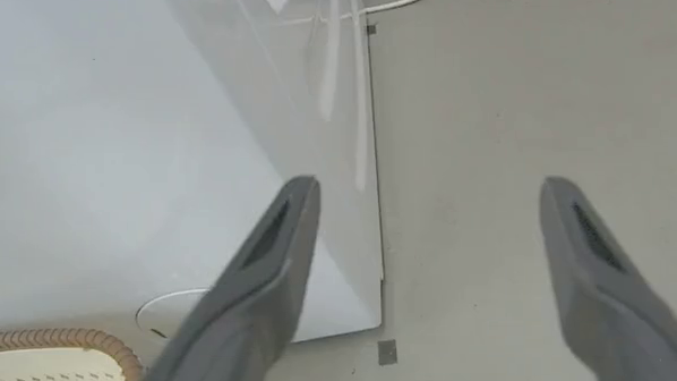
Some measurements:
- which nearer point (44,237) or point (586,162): point (44,237)
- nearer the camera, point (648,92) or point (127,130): point (127,130)
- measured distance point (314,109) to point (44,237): 18 centimeters
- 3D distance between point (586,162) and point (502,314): 18 centimeters
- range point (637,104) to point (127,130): 49 centimeters
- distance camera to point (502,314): 46 centimeters
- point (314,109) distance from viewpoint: 39 centimeters
